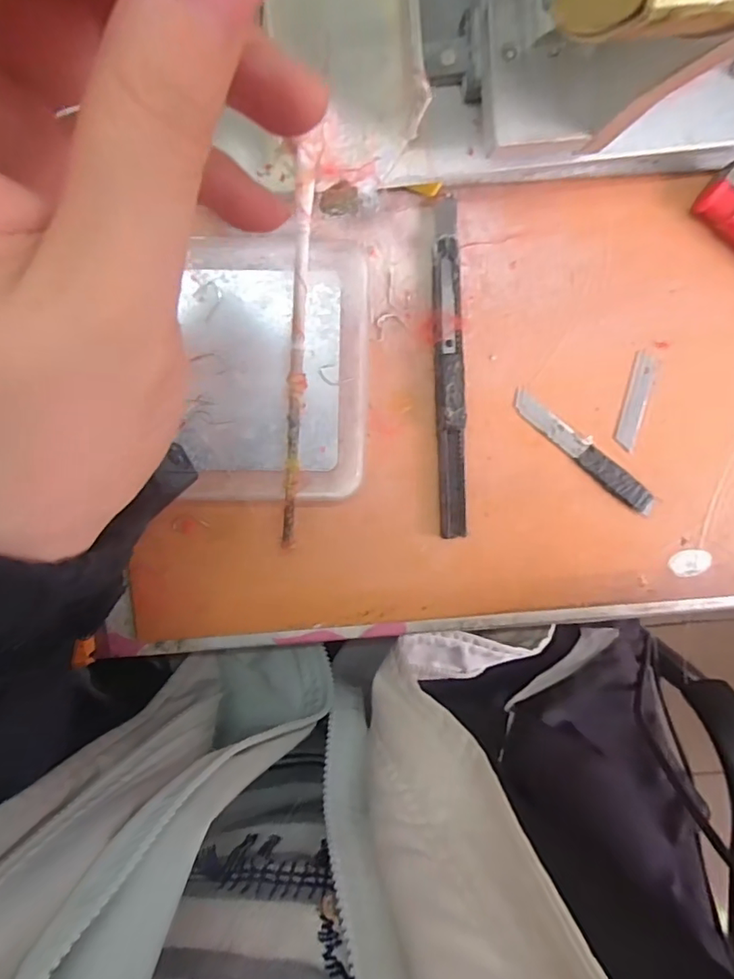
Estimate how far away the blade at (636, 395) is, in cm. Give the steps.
Edges: (650, 353), (622, 449)
Actual size parallel to the image plane ~ 4.4 cm
Apparent size = sqrt((650 - 622)**2 + (449 - 353)**2) = 100 px
Focal length ~ 530 px
Distance = focal length * actual size / apparent size = 530 * 4.4 / 100 = 23.3 cm
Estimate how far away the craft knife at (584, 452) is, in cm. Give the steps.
Edges: (515, 396), (651, 509)
Actual size parallel to the image plane ~ 7.9 cm
Apparent size = sqrt((651 - 515)**2 + (509 - 396)**2) = 177 px
Distance = focal length * actual size / apparent size = 530 * 7.9 / 177 = 23.7 cm
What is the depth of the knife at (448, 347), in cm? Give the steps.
Edges: (446, 196), (453, 539)
Actual size parallel to the image plane ~ 14.8 cm
Apparent size = sqrt((453 - 446)**2 + (539 - 196)**2) = 343 px
Distance = focal length * actual size / apparent size = 530 * 14.8 / 343 = 22.9 cm
